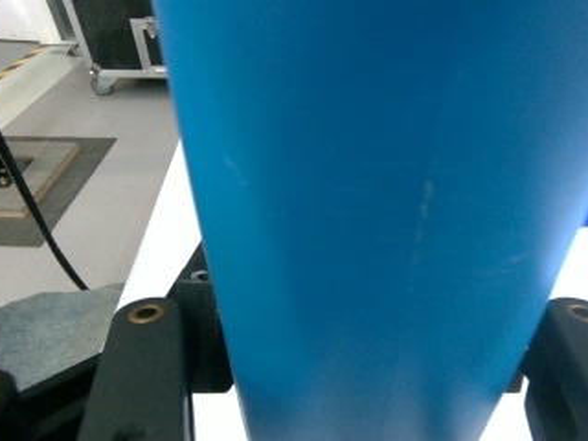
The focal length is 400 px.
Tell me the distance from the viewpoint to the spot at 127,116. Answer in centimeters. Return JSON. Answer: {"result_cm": 181.0}
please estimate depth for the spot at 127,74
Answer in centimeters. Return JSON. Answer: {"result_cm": 186.6}
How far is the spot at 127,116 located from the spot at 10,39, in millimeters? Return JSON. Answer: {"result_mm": 1442}
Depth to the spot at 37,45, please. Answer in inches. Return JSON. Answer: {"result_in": 99.2}
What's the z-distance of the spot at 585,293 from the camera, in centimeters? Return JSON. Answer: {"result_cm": 24.4}
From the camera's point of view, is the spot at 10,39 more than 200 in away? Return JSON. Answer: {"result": false}
